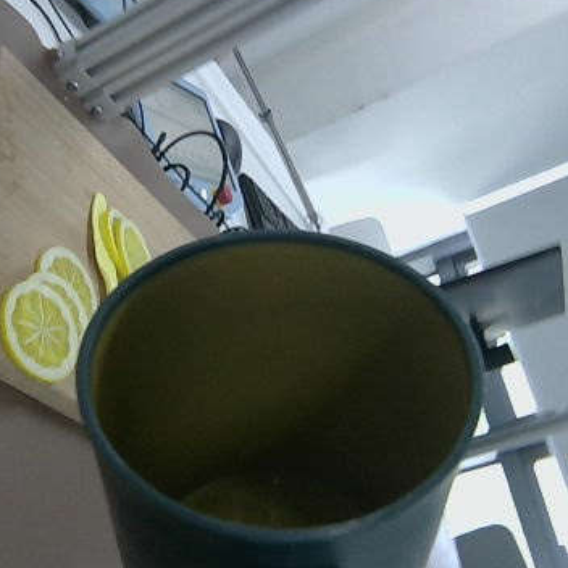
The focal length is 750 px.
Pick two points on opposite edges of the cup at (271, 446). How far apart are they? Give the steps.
Real span ≈ 6.5 cm
Edges: (94, 446), (465, 446)
Span in the image = 465 - 94 = 371 px
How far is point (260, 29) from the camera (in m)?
0.60
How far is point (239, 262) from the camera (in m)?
0.17
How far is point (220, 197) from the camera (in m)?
1.10
